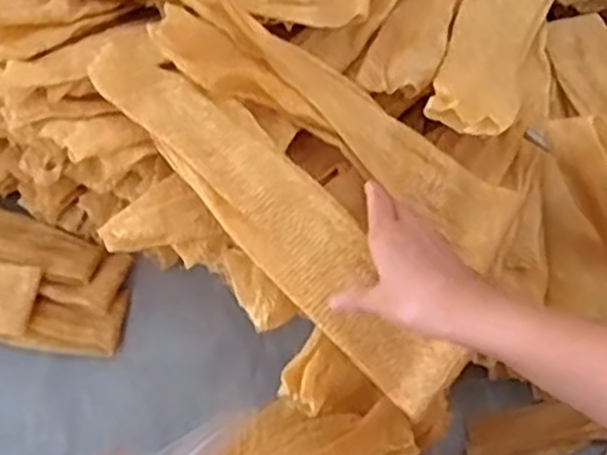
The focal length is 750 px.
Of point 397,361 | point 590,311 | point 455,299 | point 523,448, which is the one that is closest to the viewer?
point 455,299

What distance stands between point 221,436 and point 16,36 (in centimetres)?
41.8

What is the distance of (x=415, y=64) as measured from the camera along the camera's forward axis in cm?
68.2

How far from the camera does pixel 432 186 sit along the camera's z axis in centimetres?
64.3

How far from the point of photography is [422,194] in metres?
0.644

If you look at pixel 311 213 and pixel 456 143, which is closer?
pixel 311 213

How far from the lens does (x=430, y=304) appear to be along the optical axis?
1.624ft

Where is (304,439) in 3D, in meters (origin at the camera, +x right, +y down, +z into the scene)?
(0.001, 0.180, 0.636)

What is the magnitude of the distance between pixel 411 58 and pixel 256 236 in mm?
225

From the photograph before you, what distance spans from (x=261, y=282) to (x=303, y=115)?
149 millimetres

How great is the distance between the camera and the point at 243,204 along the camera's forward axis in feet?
2.027

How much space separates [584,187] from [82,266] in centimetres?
51.9

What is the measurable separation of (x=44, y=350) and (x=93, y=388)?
67mm

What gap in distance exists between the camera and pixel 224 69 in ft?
2.096

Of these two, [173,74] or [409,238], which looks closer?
[409,238]

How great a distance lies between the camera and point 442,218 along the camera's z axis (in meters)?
0.638

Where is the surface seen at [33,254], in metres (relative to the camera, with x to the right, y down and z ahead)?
(-0.298, 0.030, 0.823)

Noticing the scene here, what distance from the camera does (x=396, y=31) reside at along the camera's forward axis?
71.4 cm

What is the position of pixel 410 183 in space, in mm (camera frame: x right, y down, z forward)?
(91, -38, 645)

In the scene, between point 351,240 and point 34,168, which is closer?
point 351,240

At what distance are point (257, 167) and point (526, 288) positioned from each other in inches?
10.30

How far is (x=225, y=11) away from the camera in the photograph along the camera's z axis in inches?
26.18

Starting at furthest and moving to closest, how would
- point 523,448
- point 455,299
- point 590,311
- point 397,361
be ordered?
point 523,448 > point 590,311 > point 397,361 > point 455,299
